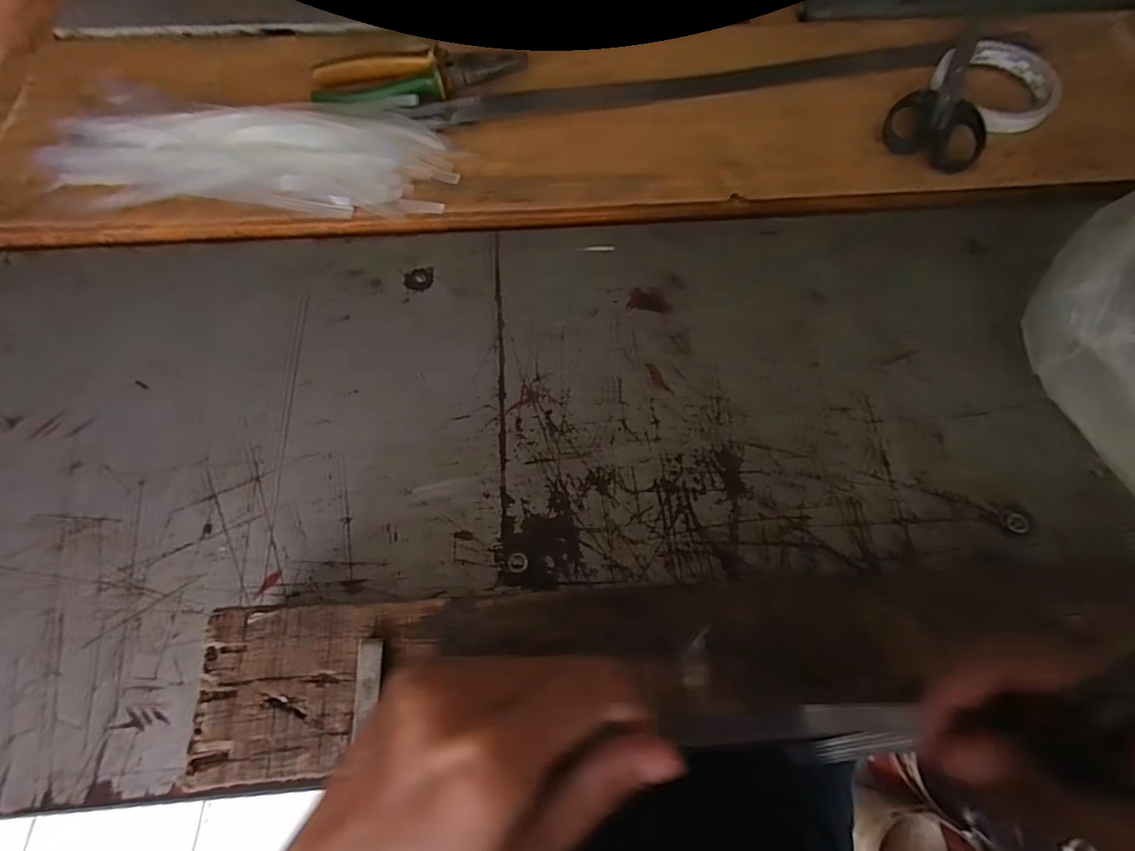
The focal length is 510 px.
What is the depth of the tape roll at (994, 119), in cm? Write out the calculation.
Edge pixels: (949, 49), (1042, 122)
Real size across the view ≈ 10.1 cm
Size in pixels = √((1042 - 949)² + (122 - 49)²) = 118 px
Depth = focal length · real size / size in pixels = 510 · 10.1 / 118 = 43.7 cm
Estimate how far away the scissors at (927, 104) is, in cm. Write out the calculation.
Edge pixels: (981, 22), (881, 132)
Real size across the view ≈ 12.4 cm
Size in pixels = √((981 - 881)² + (132 - 22)²) = 149 px
Depth = focal length · real size / size in pixels = 510 · 12.4 / 149 = 42.4 cm
